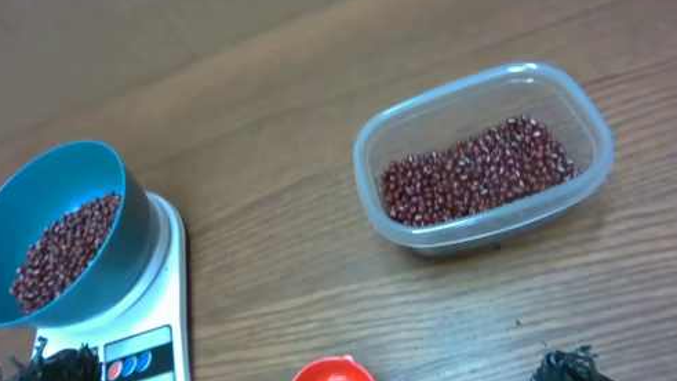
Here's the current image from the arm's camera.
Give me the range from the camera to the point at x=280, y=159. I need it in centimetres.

approx. 45.5 cm

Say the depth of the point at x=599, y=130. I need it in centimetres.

approx. 28.3 cm

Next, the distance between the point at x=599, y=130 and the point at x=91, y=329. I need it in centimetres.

approx. 41.6 cm

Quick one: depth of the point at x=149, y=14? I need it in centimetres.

approx. 54.3 cm

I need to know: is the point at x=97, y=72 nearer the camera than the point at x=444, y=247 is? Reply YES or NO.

NO

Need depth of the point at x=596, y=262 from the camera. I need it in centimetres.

approx. 31.5 cm

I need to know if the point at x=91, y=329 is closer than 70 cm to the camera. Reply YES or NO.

YES

